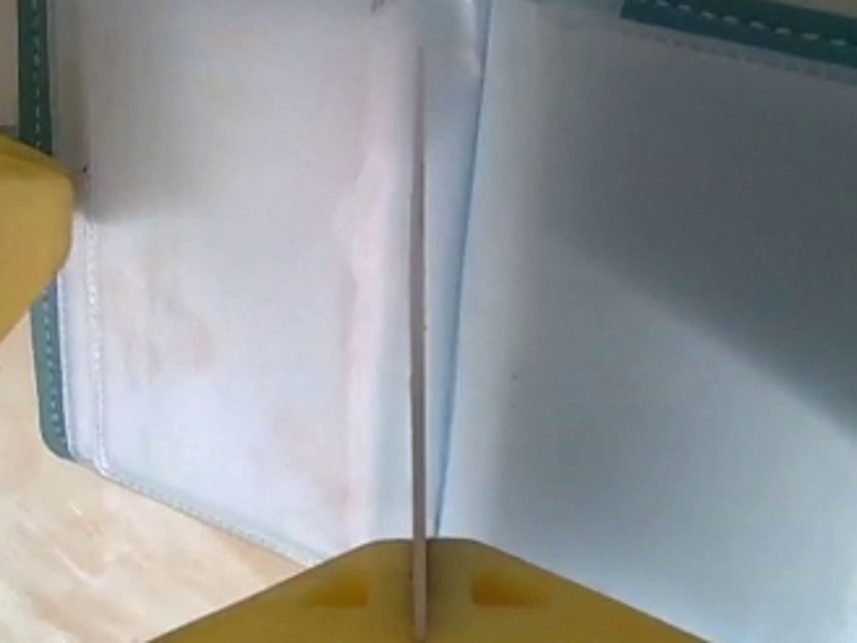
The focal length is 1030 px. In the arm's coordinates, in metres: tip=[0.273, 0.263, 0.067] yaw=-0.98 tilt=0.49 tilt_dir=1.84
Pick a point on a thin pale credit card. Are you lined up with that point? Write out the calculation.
Thin pale credit card: at (419, 354)
Spot straight below the gripper: (592, 371)
Error right in the picture ≈ -0.022 m
Error up in the picture ≈ 0.001 m
Picture right, in the arm's axes = (cos(yaw), sin(yaw)) = (cos(-0.98), sin(-0.98)) = (0.557, -0.830)
Picture up, in the arm's axes = (-sin(yaw), cos(yaw)) = (0.830, 0.557)
Move = error right · picture right + error up · picture up = -0.022 · (0.557, -0.830) + 0.001 · (0.830, 0.557) = (-0.011, 0.019) m
Goal = tip + move = (0.273, 0.263) + (-0.011, 0.019) = (0.262, 0.282) m
Length of the move = √((-0.011)² + 0.019²) = 0.022 m
Lined up (within 0.02 m)? 0.022 ≥ 0.02, so no
